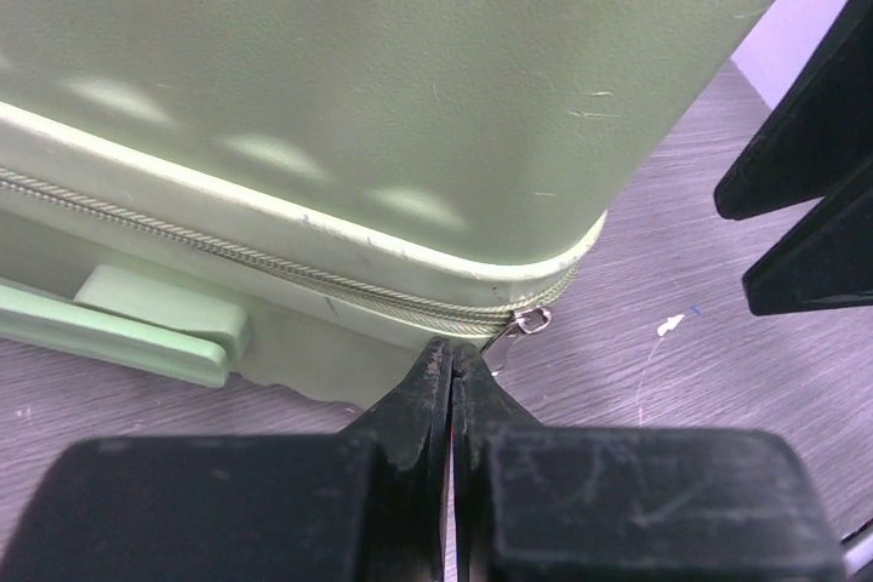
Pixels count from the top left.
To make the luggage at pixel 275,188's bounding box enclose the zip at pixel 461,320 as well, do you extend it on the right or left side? right
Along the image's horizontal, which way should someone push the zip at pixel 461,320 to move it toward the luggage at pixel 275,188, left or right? left
